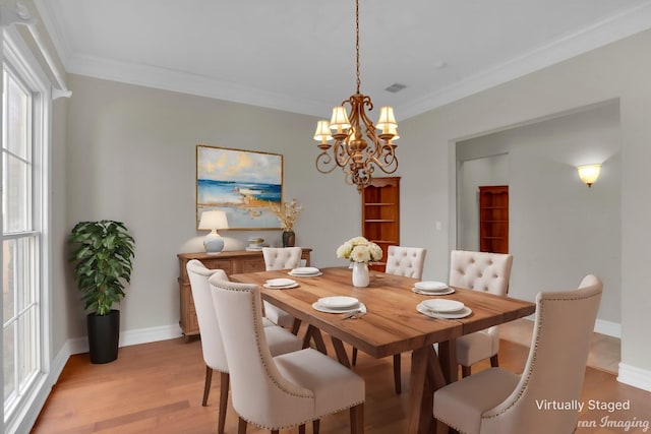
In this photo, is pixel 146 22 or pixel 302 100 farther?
pixel 302 100

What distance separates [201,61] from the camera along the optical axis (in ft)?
11.1

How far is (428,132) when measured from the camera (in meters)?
4.45

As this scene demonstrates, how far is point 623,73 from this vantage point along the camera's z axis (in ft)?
8.91

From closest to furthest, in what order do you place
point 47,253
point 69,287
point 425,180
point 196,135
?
point 47,253 → point 69,287 → point 196,135 → point 425,180

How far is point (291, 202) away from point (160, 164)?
1.58 meters

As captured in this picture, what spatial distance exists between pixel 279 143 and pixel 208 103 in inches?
37.6

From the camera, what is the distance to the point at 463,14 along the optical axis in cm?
262

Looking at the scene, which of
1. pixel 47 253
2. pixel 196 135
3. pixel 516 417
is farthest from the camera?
pixel 196 135

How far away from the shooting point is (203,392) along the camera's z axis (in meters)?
2.43

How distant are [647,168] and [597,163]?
142cm

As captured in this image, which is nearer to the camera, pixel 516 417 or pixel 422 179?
pixel 516 417

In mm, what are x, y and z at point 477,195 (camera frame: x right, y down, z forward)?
(2740, -385, 6172)

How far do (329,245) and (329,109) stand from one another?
187 cm

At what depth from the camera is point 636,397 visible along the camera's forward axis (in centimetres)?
242

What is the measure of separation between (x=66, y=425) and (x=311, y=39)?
3.30 meters

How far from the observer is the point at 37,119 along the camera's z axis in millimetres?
2514

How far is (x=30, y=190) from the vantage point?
246 cm

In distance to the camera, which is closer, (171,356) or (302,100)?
(171,356)

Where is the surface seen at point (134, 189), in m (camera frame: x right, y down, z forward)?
(-1.96, -0.28, 3.53)

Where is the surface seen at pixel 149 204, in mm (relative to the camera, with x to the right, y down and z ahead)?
(-1852, -128, 3594)

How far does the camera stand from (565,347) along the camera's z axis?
1272mm

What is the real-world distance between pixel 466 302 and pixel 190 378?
2.20m
